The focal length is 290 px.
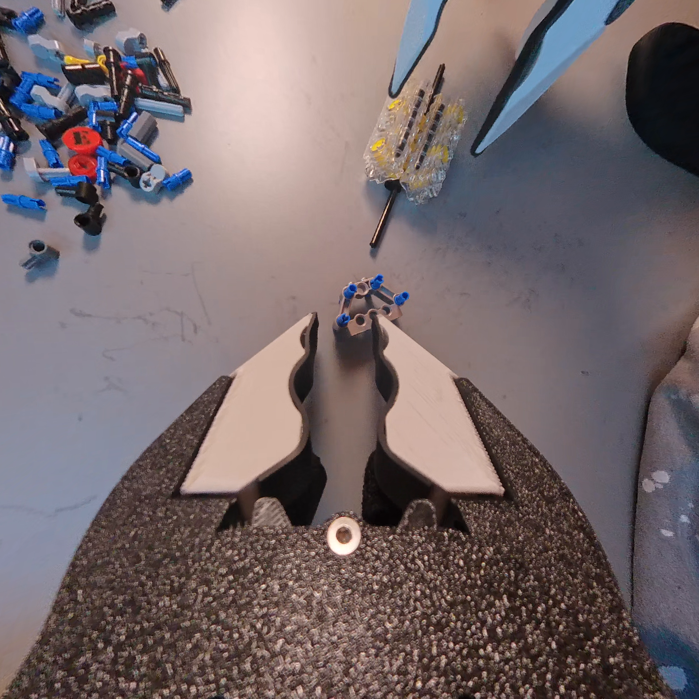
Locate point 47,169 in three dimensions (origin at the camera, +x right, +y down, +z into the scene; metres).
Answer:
(-0.147, -0.088, 0.142)

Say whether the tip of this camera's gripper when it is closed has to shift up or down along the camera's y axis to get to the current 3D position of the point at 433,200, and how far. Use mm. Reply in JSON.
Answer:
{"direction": "up", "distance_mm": 85}

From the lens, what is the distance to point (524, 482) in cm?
6.5

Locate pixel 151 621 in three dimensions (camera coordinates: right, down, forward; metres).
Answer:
(-0.028, 0.039, 0.042)

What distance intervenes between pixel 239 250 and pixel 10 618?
18.9 cm

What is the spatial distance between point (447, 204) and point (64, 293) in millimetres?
223

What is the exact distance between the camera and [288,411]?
3.26 inches

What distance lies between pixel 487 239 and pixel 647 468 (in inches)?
7.40

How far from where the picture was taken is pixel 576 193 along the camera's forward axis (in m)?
0.226

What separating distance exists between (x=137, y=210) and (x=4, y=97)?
79 millimetres

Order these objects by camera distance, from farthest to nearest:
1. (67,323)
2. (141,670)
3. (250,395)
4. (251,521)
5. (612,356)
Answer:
(612,356) > (67,323) > (250,395) > (251,521) > (141,670)

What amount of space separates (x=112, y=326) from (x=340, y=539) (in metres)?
0.152

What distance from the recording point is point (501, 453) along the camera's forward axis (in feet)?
0.235

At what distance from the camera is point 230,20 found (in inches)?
7.12

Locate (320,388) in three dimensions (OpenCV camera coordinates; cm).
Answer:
(-1.6, 2.2, 16.4)

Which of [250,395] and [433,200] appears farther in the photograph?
[433,200]

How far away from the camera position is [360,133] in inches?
7.53

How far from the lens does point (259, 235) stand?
0.168 m

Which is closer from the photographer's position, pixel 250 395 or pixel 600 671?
pixel 600 671

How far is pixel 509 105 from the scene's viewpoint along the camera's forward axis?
5.91 inches

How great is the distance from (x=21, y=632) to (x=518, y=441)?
208 mm

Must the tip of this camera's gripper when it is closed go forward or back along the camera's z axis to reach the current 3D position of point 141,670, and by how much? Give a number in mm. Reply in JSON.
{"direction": "back", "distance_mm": 114}

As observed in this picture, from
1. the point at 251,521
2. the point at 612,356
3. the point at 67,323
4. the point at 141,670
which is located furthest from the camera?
the point at 612,356

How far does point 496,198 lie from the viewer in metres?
0.209

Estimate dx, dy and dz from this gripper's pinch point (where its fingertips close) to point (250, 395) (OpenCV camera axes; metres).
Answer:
(-0.030, 0.028, -0.065)

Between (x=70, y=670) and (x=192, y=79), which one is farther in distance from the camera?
(x=192, y=79)

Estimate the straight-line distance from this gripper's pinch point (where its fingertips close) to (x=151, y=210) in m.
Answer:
0.121
